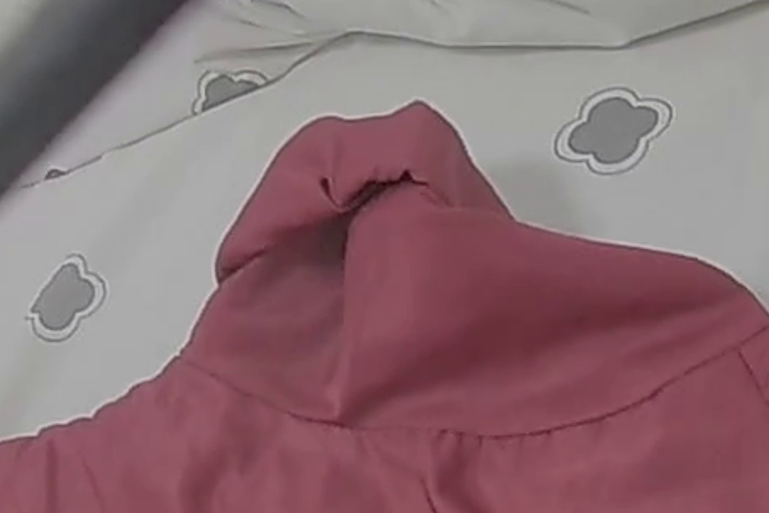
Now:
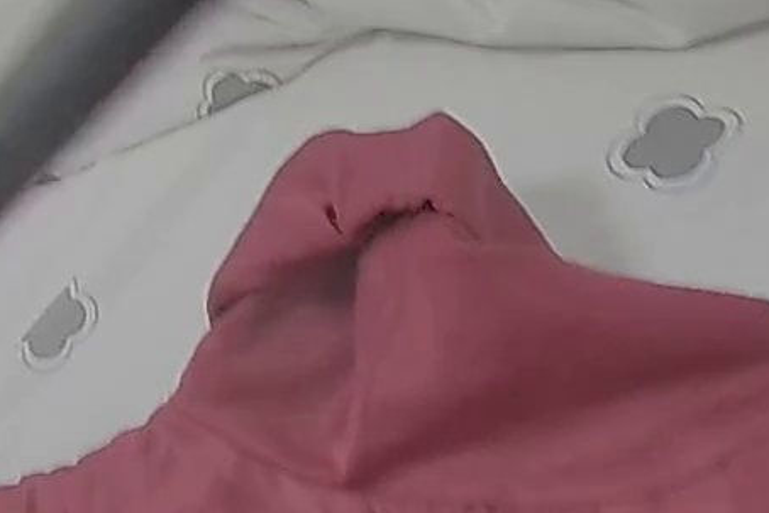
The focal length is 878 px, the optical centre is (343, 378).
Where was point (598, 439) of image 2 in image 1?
[540, 377]
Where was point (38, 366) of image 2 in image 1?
[49, 336]
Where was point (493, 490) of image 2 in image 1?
[462, 421]
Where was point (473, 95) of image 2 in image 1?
[442, 87]
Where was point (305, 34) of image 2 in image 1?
[290, 38]
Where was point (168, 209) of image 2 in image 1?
[168, 196]
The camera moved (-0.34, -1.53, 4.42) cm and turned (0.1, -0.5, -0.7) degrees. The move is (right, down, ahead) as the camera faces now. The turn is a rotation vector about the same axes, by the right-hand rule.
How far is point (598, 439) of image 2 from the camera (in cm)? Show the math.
Match in image 1: (540, 377)
Lens distortion: small
Without the rotation = (540, 377) rotated by (-0.1, 0.5, 0.7) degrees = (548, 381)
Disparity in y = 381 - 439 = -58 px
Pixels from centre = 381 - 378 = 3 px
Depth = (focal length × move down - pixels from centre × move ahead) / disparity = (878 × (-1.53) - 3 × 4.42) / (-58) = (-1343.34 - 13.26) / (-58) = -1356.6 / (-58) = 23.4 cm
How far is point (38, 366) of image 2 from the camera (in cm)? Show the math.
Match in image 1: (49, 336)
Lens distortion: too large to triangulate
Estimated depth ≈ 39.4 cm
